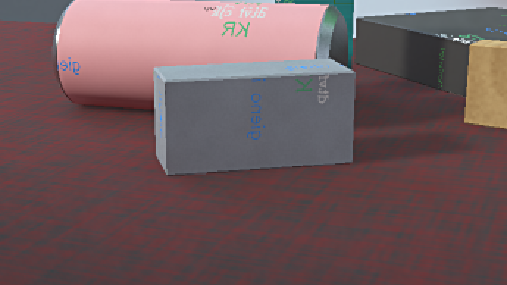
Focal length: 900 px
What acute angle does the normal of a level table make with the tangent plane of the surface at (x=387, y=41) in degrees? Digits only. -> 0
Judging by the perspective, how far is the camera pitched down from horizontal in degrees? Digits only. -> 16
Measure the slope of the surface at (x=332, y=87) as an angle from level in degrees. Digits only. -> 90
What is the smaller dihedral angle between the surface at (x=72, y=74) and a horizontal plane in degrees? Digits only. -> 76
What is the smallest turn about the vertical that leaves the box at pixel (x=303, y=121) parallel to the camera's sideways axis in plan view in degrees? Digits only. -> 14
